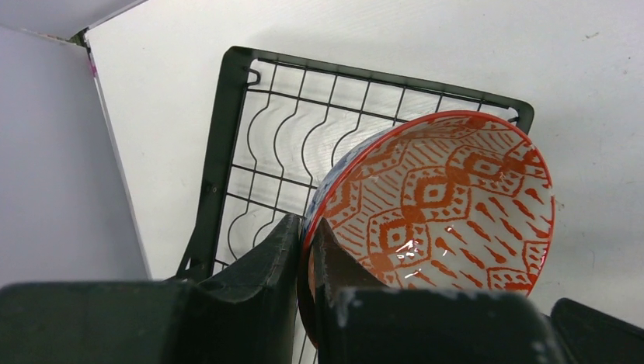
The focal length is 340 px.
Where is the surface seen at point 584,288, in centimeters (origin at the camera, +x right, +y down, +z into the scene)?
(25.3, 10.3, 32.2)

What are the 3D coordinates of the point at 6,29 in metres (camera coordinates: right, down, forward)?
(-0.407, -0.197, 0.427)

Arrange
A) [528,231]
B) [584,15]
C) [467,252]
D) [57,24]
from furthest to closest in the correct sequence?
[57,24], [584,15], [467,252], [528,231]

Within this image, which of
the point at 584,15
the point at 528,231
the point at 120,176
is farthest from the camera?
the point at 120,176

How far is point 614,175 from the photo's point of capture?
305mm

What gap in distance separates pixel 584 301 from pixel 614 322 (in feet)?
0.78

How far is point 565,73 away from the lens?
308mm

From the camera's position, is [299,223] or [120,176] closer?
[299,223]

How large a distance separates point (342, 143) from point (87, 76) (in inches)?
17.40

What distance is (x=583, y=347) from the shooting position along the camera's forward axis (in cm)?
13.5

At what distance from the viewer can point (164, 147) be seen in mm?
456

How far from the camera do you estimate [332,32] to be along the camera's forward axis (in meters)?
0.37

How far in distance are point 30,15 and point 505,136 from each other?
0.56 m

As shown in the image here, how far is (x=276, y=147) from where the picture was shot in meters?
0.38

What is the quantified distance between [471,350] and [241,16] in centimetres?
43.9

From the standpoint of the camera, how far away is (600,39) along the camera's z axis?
29.7 centimetres

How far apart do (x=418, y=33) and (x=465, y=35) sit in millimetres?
45

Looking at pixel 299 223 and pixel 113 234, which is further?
pixel 113 234

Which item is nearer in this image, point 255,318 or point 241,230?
point 255,318

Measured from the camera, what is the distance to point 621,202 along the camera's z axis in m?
0.31

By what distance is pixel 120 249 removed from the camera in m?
0.51

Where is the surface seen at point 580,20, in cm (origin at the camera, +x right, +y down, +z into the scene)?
(23.0, -14.3, 30.0)

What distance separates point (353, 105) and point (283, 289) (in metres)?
0.29
